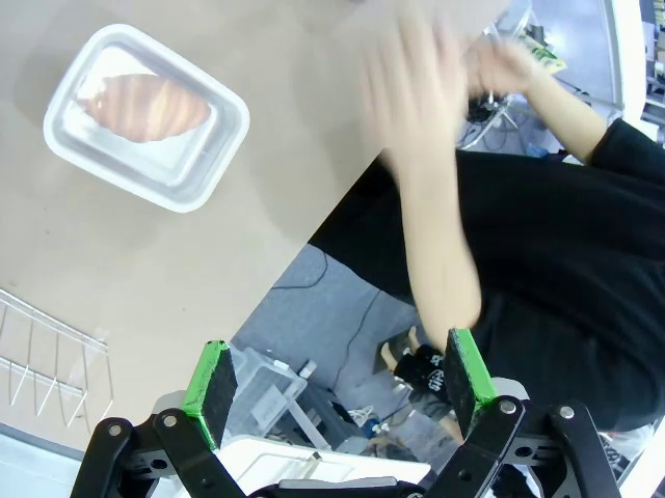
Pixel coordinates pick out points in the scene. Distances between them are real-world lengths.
The distance of the spot at (584, 47) from the spot at (417, 367) is about one hundred twelve inches.
From the camera's viewpoint, the closer of the spot at (108, 332) and the spot at (69, 248) is the spot at (69, 248).
Relative to the camera, the spot at (434, 270) sits at a depth of sixteen inches.
From the lens, the spot at (636, 411) is about thirteen inches away.
In camera coordinates, the spot at (567, 308) has a depth of sixteen inches.
Measured in 3D, the distance from the spot at (567, 308) to the spot at (69, 248) is twenty-three inches.
